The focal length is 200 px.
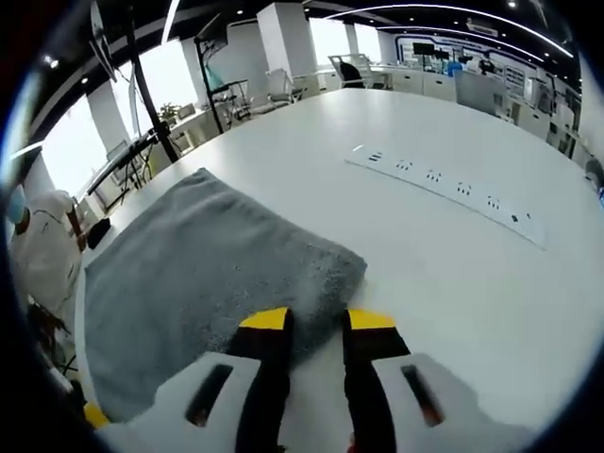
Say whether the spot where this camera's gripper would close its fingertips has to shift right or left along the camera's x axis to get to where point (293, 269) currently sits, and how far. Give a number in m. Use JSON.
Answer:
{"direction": "left", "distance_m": 0.025}

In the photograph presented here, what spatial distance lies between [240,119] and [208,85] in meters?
1.355

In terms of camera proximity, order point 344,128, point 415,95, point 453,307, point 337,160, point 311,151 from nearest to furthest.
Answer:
point 453,307 → point 337,160 → point 311,151 → point 344,128 → point 415,95

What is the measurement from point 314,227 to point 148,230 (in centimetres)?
26.9

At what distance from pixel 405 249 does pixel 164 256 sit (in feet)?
0.831

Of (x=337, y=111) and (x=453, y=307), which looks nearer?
(x=453, y=307)

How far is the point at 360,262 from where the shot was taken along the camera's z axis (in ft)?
0.441

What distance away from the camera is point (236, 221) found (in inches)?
8.02

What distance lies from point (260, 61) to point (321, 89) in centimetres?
170.0

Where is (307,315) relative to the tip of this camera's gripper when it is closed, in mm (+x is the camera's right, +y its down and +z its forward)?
(-14, 3, -16)

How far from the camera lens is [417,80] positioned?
166.1cm

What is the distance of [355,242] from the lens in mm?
165

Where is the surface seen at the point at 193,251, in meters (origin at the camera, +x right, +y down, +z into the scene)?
(-0.124, 0.033, 0.182)

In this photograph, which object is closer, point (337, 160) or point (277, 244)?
point (277, 244)

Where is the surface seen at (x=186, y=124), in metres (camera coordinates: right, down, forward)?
(-1.230, -0.941, 1.503)

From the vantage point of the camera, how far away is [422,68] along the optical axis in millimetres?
3502

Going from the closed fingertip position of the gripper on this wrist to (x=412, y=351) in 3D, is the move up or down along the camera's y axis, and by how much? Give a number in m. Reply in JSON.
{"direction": "down", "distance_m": 0.027}

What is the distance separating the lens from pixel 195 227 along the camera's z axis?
0.212m

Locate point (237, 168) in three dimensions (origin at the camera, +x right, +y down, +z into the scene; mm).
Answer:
(-127, -88, 315)

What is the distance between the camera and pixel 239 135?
1.557ft

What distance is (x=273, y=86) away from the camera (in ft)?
8.555

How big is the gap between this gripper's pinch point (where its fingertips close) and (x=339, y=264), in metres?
0.027

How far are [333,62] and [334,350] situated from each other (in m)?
2.435

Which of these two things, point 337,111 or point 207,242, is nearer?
point 207,242

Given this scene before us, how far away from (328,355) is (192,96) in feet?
15.905

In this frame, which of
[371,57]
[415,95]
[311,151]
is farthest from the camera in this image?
[371,57]

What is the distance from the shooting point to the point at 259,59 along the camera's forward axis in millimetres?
3432
